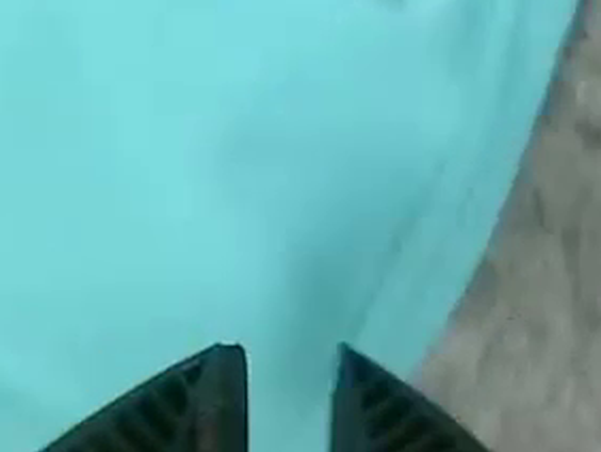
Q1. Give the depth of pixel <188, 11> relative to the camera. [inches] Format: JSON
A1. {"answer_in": 5.5}

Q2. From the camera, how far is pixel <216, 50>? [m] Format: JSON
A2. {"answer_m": 0.140}

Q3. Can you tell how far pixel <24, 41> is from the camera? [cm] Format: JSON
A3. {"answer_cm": 14.2}

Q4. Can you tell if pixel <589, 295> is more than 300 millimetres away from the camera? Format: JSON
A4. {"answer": false}

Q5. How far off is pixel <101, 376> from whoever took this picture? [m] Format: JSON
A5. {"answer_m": 0.158}

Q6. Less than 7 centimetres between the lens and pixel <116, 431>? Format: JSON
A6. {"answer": false}

